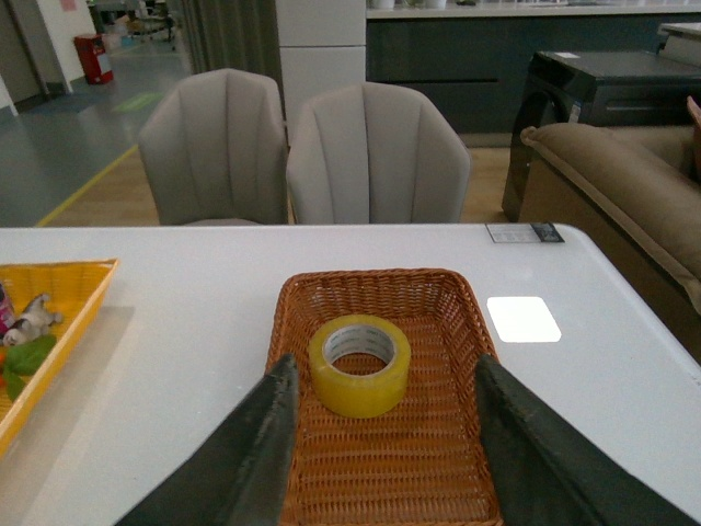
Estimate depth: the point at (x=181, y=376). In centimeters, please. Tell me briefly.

It's 54.1 cm away.

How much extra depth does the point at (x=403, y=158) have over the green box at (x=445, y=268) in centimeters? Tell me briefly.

This photo doesn't show any green box.

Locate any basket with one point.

(x=438, y=481)

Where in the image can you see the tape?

(x=359, y=366)

